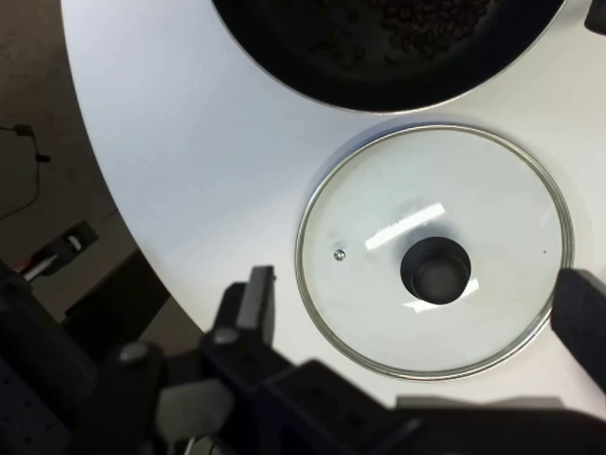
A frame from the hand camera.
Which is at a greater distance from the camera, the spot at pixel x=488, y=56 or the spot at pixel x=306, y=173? The spot at pixel x=306, y=173
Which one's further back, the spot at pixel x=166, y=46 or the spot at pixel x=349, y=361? The spot at pixel x=349, y=361
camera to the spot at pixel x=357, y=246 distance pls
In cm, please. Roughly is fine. About 49 cm
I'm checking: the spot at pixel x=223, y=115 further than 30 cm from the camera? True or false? True
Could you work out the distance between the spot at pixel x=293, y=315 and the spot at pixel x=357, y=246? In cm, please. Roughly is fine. About 10 cm
